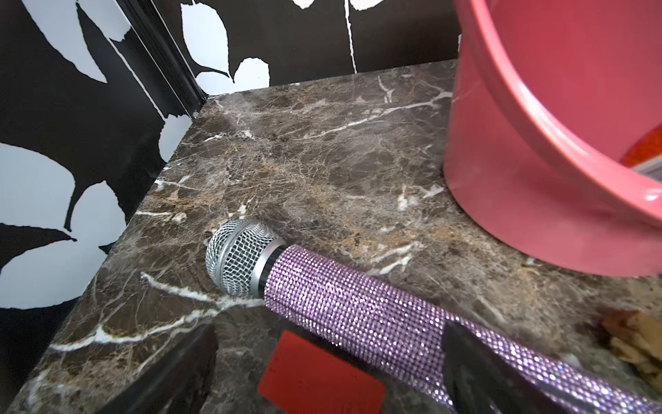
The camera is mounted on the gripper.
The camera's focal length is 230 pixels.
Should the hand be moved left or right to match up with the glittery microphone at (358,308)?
Right.
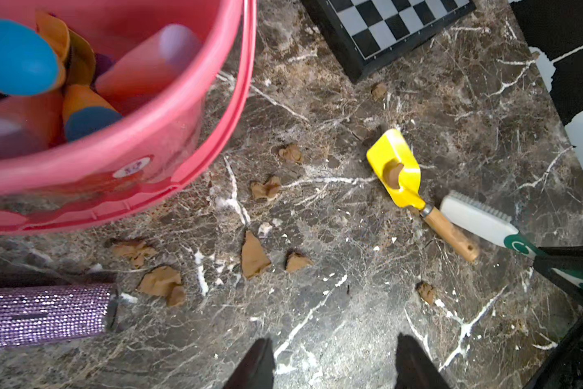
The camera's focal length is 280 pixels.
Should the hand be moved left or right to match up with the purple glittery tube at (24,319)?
Left.
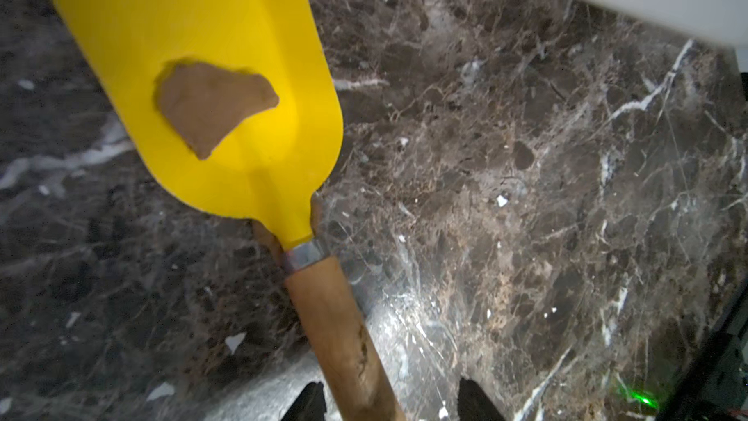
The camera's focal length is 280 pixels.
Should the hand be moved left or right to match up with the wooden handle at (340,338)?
Left.
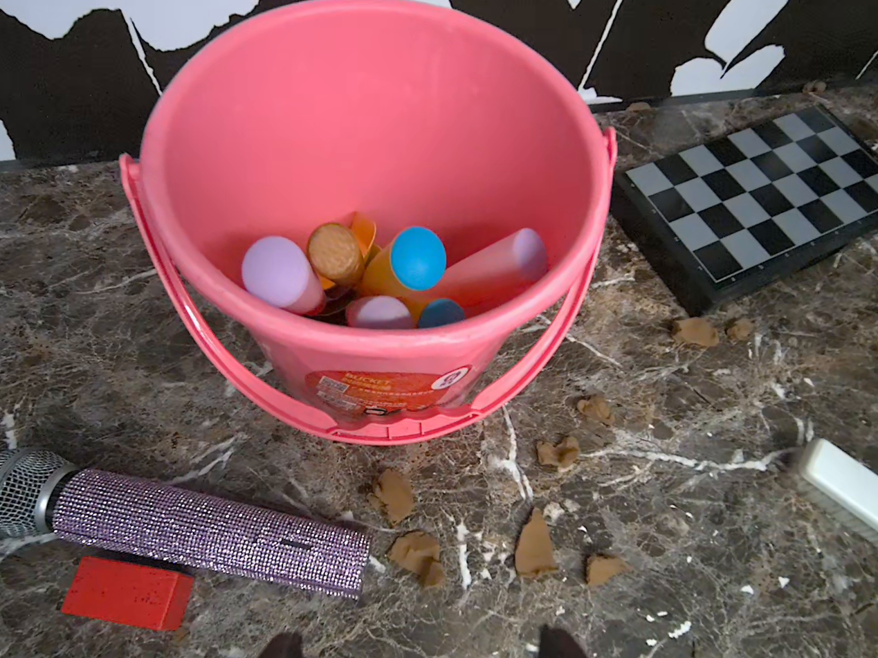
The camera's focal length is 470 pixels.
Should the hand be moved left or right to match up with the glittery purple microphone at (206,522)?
Left.
